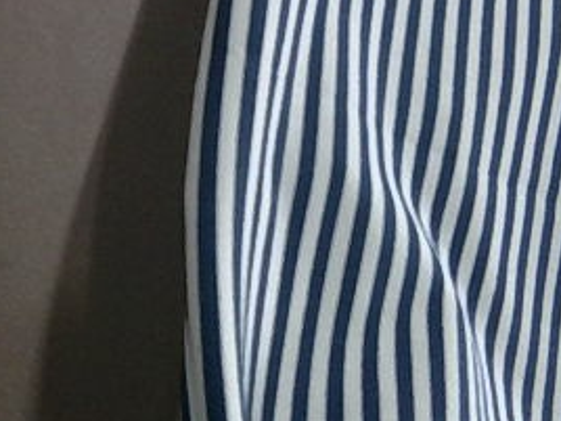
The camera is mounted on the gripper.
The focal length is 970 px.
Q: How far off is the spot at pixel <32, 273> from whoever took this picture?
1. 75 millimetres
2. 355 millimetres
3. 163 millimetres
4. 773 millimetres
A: 3. 163 millimetres
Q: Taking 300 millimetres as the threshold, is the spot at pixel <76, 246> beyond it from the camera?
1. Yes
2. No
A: 2. No
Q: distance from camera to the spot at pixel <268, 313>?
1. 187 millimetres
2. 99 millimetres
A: 1. 187 millimetres
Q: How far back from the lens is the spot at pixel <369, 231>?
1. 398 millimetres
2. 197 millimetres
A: 2. 197 millimetres
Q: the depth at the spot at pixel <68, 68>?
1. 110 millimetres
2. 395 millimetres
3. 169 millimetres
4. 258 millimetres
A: 3. 169 millimetres
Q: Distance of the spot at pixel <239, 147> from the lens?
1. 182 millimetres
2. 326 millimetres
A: 1. 182 millimetres
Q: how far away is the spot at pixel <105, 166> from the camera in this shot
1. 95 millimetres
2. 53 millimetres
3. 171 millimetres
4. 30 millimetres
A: 3. 171 millimetres
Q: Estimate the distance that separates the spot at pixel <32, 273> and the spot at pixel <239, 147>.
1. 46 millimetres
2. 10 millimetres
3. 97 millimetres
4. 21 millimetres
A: 1. 46 millimetres
